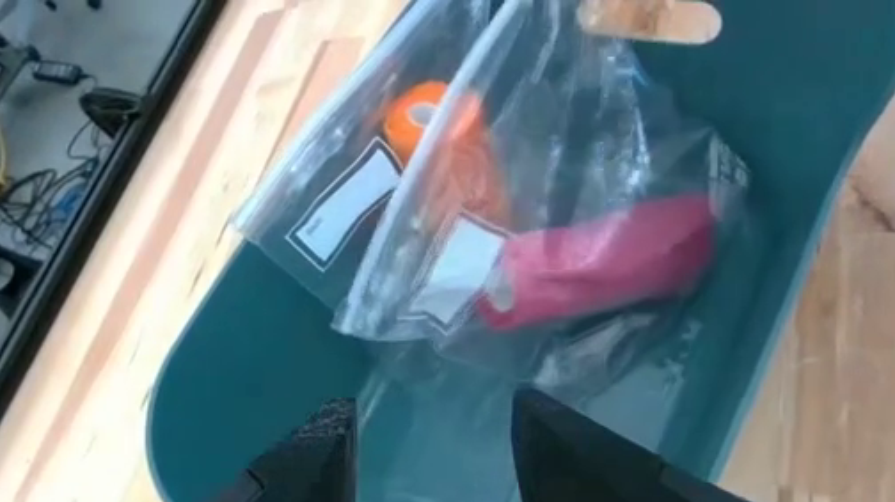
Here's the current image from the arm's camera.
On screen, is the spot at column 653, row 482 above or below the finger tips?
In the photo, the spot at column 653, row 482 is below the finger tips.
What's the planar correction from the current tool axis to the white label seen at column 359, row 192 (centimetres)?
The sideways and vertical offset from the gripper's axis to the white label seen at column 359, row 192 is 1.9 centimetres left and 2.7 centimetres up.
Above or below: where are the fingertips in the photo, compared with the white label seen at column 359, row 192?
In the photo, the fingertips are below the white label seen at column 359, row 192.
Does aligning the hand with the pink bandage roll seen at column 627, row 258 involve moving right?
yes
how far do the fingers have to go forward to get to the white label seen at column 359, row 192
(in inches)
Estimated 5.4 inches.
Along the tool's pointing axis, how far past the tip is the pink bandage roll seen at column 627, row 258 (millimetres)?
138 millimetres more.
